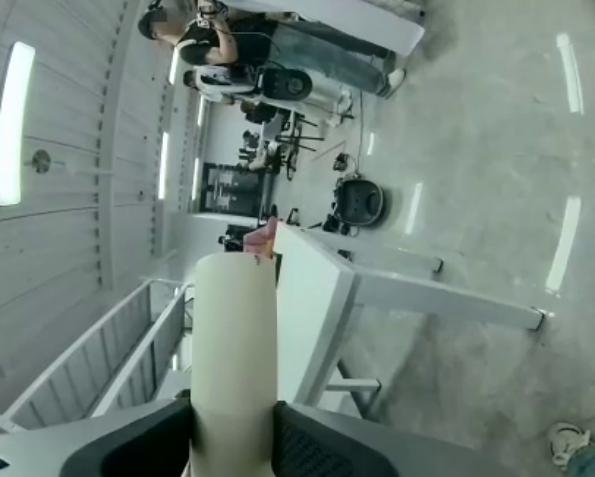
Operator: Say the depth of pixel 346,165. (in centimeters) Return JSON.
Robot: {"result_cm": 212.8}
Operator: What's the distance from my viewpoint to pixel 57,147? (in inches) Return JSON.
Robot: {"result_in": 53.9}
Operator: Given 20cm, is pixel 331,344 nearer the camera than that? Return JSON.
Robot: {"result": false}
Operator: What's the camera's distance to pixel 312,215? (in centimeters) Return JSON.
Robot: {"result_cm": 295.1}
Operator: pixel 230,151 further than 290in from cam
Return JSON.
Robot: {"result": false}
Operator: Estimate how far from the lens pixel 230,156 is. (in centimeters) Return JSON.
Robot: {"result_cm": 505.2}
